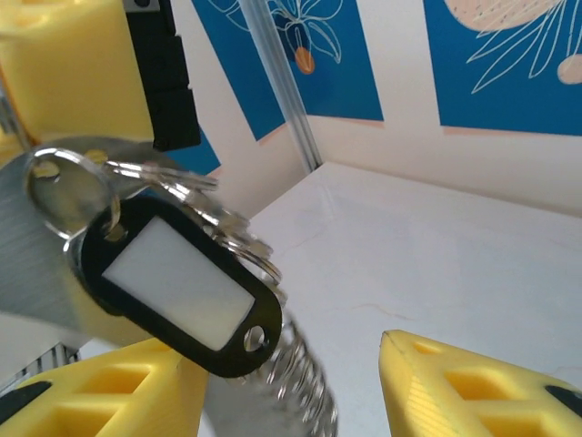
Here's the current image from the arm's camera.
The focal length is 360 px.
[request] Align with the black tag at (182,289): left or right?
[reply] left
